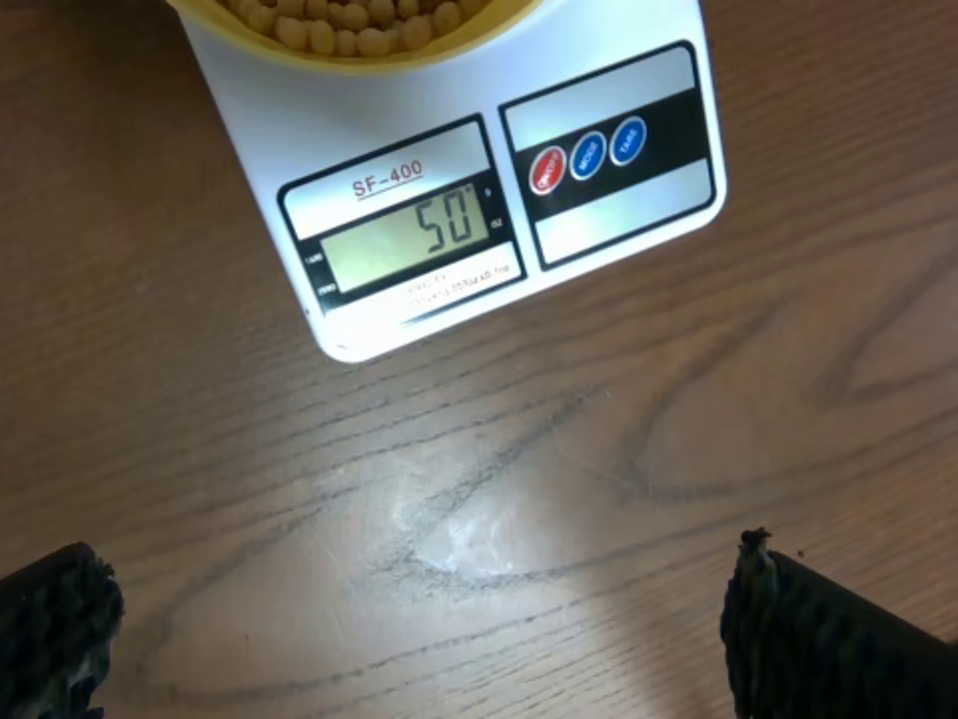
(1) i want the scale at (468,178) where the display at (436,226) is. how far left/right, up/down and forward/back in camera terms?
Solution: Left: 0.010 metres, down: 0.015 metres, forward: 0.003 metres
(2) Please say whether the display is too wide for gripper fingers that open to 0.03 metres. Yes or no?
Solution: No
